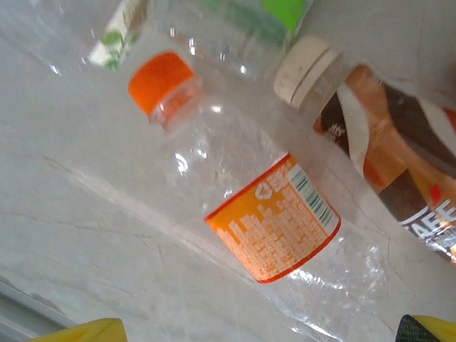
The orange label lies roughly 5.6 centimeters from the fingertips.
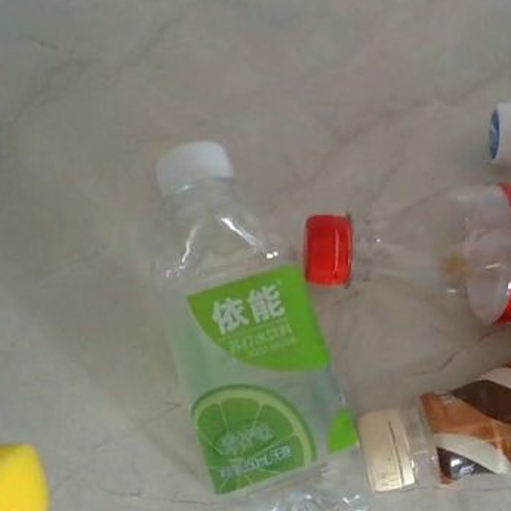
The lime bottle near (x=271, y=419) lies roughly 11.8 centimeters from the fingertips.
